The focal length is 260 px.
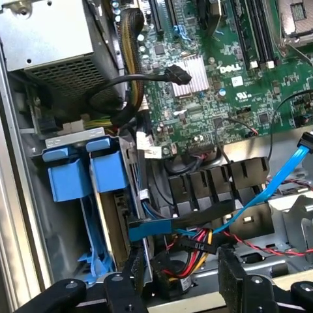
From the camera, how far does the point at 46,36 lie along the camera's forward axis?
0.18 meters

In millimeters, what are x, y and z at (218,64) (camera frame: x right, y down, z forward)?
(79, -117, 327)

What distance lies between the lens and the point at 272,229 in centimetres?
24.2

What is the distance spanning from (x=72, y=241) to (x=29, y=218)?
2.79 inches

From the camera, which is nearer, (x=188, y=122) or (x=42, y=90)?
(x=42, y=90)

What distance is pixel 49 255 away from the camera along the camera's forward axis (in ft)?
0.63

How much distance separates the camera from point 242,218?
0.797 ft

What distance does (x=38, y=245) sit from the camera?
0.577ft

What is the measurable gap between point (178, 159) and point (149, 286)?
0.17 m

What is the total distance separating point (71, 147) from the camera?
0.636 ft

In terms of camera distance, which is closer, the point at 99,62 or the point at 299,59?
the point at 99,62

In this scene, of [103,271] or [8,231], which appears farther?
[8,231]

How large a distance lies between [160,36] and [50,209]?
247 mm

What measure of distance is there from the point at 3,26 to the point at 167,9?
211mm

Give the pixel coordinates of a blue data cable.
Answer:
(277, 177)

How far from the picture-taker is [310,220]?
19.3cm

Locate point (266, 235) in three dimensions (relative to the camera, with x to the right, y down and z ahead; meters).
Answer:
(0.105, 0.075, 0.242)

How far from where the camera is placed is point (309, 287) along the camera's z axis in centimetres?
9.8
